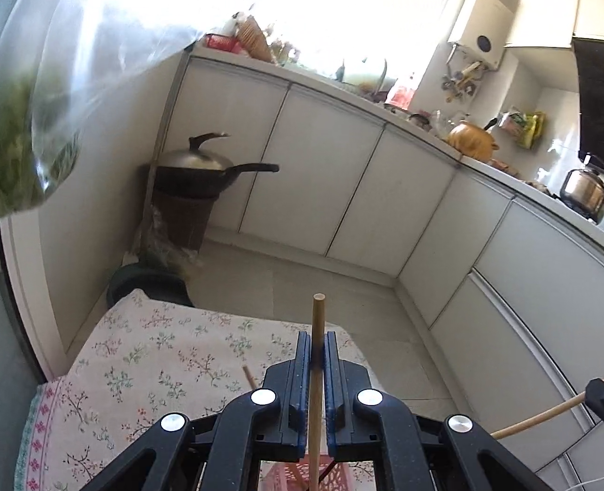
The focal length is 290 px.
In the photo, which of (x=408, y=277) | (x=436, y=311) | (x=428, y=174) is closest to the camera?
(x=436, y=311)

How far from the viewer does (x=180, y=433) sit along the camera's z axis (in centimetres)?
5.9

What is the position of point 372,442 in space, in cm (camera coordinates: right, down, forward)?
(1.8, 5.2, 6.2)

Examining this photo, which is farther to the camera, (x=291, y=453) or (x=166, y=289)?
(x=166, y=289)

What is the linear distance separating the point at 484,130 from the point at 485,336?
86.8 centimetres

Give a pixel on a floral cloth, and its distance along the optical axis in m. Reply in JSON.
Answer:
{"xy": [145, 372], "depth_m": 0.348}

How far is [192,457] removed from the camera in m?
0.06

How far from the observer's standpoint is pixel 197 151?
856mm

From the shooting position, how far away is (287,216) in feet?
3.95

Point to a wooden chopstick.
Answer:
(317, 320)

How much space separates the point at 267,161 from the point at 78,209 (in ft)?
2.36

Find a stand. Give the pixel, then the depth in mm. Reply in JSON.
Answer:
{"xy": [181, 220], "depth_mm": 882}

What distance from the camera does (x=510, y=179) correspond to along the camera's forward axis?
0.81m

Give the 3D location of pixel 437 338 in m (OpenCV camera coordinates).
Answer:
(0.532, 0.361, 1.013)

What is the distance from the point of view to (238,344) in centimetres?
46.1

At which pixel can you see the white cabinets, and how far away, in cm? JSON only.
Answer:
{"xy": [329, 175], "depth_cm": 112.9}

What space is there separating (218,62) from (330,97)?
1.434ft

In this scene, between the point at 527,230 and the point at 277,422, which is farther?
the point at 527,230

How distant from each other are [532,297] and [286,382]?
89.1 centimetres

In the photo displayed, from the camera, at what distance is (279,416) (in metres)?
0.07

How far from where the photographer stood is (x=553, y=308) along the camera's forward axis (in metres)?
0.56
